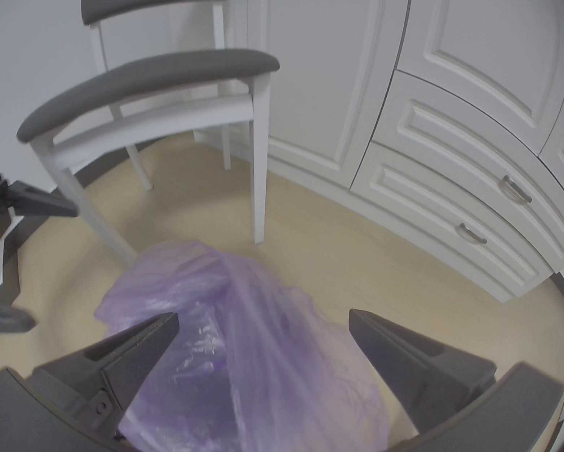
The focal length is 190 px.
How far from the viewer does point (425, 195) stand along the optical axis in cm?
45.2

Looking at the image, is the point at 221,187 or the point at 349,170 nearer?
the point at 349,170

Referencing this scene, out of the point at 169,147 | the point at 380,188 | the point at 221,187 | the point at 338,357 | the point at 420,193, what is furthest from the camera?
the point at 169,147

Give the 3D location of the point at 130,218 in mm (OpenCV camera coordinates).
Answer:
(-526, -24, 524)

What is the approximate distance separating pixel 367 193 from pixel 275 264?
1.153ft

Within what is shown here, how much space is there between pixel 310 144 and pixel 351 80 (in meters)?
0.22

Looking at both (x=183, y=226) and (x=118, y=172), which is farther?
(x=118, y=172)

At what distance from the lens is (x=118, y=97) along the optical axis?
0.13 metres

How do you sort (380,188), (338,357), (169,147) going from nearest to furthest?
(338,357) → (380,188) → (169,147)

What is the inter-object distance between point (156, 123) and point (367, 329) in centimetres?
29.6

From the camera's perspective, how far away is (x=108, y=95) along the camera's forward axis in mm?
122

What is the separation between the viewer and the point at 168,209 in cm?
56.7

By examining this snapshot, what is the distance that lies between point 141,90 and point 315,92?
43.0cm

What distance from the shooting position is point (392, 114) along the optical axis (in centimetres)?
36.9

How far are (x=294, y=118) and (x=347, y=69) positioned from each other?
0.21 metres

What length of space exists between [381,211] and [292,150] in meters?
0.35

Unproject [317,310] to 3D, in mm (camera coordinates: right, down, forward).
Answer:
(89, 201, 429)

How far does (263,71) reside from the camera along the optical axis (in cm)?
18.9

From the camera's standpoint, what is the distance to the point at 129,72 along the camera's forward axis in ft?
0.41

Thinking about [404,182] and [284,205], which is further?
[284,205]

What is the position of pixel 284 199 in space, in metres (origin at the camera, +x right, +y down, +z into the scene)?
(0.011, -0.093, 0.648)

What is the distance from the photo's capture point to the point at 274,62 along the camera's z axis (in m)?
0.19

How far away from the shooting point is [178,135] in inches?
35.72
